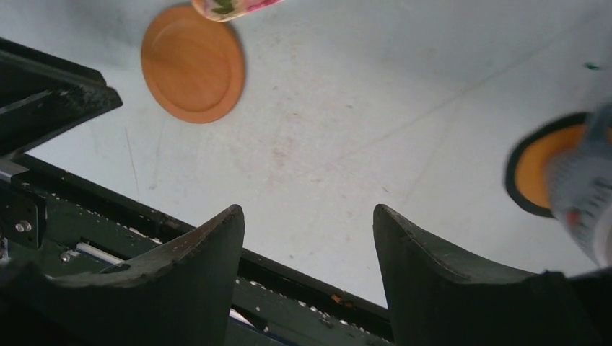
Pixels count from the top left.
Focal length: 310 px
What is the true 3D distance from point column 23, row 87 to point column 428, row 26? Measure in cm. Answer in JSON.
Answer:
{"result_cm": 25.0}
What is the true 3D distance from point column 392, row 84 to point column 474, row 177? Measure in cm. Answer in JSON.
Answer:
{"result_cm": 9.8}
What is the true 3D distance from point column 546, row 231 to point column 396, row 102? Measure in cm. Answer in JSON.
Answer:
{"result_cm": 16.1}
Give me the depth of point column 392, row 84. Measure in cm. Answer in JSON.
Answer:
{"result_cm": 23.1}
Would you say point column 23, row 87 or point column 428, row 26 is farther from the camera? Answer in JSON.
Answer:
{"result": "point column 428, row 26"}
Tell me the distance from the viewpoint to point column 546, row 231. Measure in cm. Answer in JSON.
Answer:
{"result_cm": 24.7}
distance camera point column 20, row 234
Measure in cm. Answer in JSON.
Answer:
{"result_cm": 35.2}
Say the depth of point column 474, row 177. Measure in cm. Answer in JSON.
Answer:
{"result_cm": 24.3}
